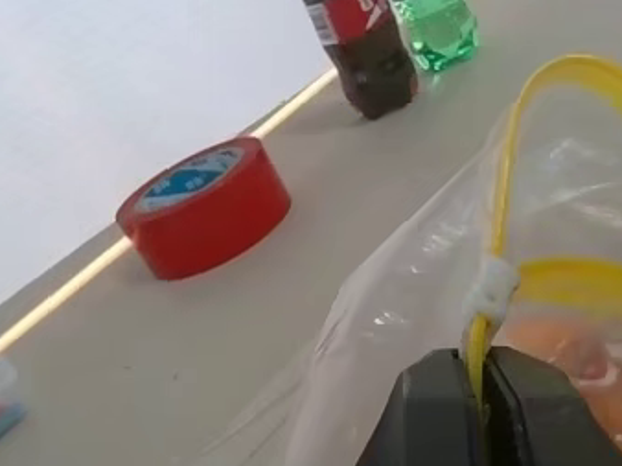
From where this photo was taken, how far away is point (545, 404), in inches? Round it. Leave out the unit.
3
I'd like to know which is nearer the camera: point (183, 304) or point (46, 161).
point (183, 304)
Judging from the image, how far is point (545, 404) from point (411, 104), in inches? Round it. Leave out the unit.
20
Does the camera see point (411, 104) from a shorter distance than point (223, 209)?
No
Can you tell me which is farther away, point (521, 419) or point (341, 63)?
point (341, 63)
